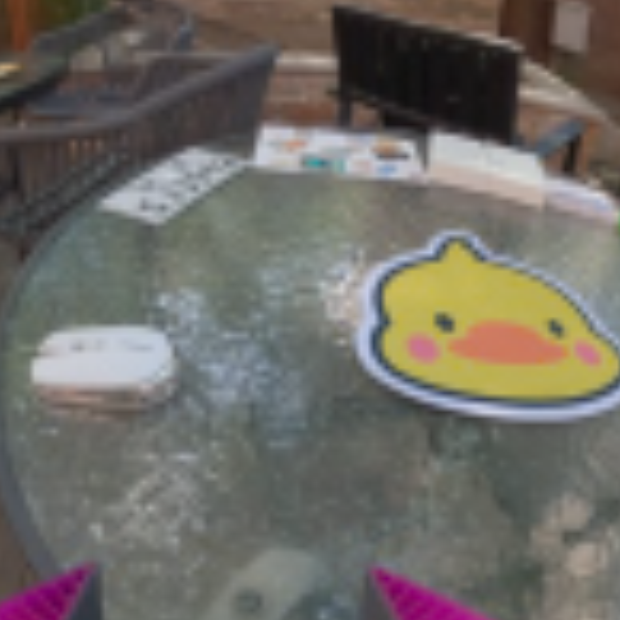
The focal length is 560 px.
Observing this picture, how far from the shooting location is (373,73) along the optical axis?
122.3cm

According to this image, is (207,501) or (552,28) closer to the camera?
(207,501)

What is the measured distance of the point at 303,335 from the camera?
0.408 m

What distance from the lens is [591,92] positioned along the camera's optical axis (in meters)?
4.018

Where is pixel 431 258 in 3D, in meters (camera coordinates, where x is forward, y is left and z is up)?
(0.506, -0.112, 0.048)

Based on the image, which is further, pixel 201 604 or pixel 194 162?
pixel 194 162

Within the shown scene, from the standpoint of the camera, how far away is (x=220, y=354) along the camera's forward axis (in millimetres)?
383

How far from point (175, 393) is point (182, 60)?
3.688 feet

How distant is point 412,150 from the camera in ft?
2.378

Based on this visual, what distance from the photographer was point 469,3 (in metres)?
3.631

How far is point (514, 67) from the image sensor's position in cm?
98.1

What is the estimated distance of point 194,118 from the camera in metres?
0.888

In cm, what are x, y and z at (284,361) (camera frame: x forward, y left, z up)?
(38.4, 1.7, -3.5)

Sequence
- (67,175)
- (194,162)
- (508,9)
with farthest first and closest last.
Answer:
(508,9) > (67,175) > (194,162)

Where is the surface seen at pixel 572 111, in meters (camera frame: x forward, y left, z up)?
(2.343, -1.276, 0.965)

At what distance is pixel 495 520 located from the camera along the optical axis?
0.962ft

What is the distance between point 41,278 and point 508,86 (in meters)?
0.962

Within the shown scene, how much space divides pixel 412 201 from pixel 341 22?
31.55 inches

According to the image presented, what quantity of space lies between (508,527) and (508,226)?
37.3 cm

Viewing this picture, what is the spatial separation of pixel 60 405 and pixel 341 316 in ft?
0.709

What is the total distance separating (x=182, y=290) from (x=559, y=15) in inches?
178.70

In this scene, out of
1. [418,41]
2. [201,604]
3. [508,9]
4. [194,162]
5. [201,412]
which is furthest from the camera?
[508,9]

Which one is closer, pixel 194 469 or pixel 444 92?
pixel 194 469
